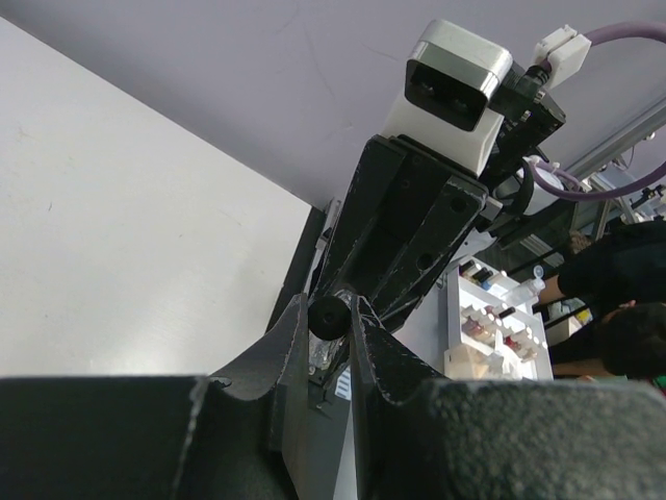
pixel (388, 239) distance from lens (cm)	24.4
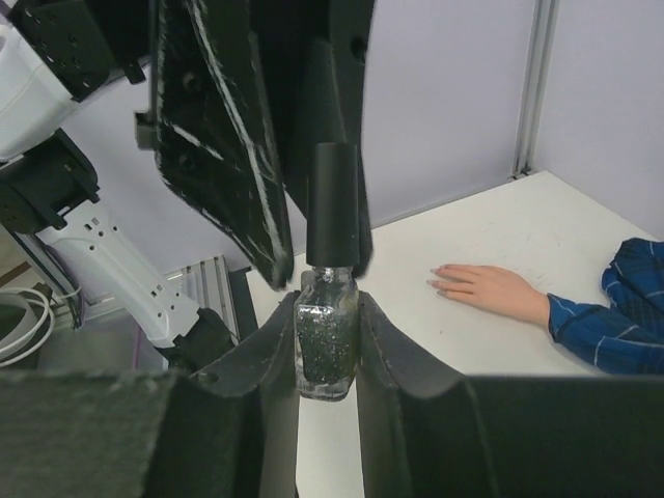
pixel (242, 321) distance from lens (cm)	72.2
